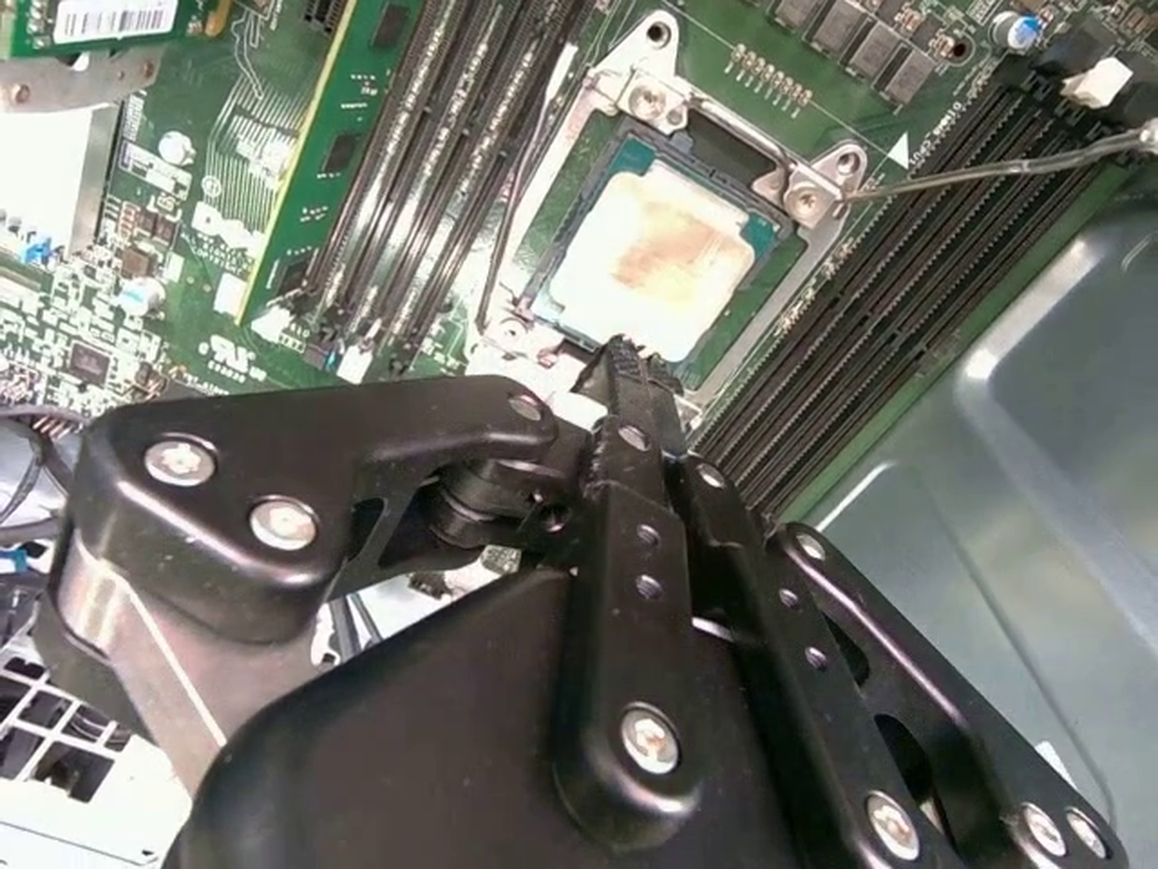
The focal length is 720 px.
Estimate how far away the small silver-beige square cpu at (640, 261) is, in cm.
18.9
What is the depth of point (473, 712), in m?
0.06
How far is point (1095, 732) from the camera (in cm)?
13.0
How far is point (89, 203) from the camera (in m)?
0.18
